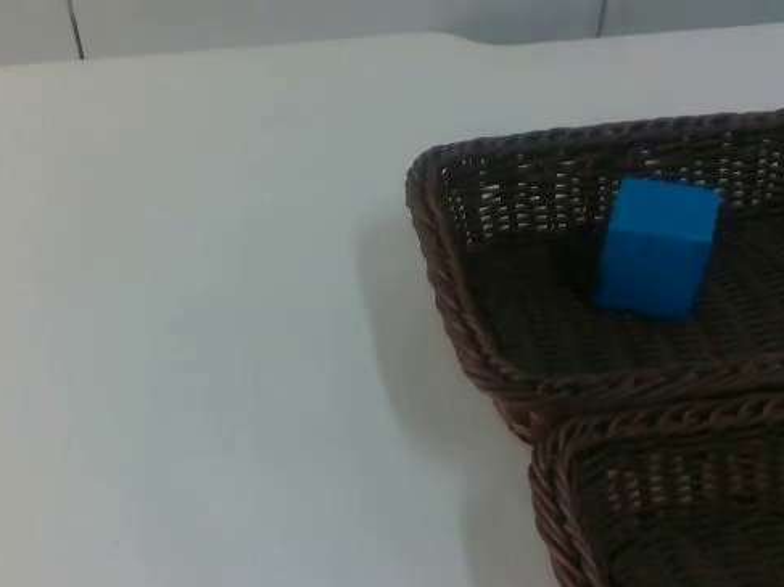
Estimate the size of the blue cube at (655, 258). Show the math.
Physical size ≈ 6.8 cm
Opposite edges: (645, 314), (669, 182)
Size in pixels = √((669 - 645)² + (314 - 182)²) = 134 px
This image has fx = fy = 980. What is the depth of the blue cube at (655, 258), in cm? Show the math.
Depth = focal length · physical size / size in pixels = 980 · 6.8 / 134 = 49.7 cm
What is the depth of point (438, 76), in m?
0.72
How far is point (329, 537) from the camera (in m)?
0.46
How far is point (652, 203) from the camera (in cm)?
50.6
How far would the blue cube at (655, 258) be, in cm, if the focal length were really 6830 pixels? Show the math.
Depth = focal length · physical size / size in pixels = 6830 · 6.8 / 134 = 346.6 cm
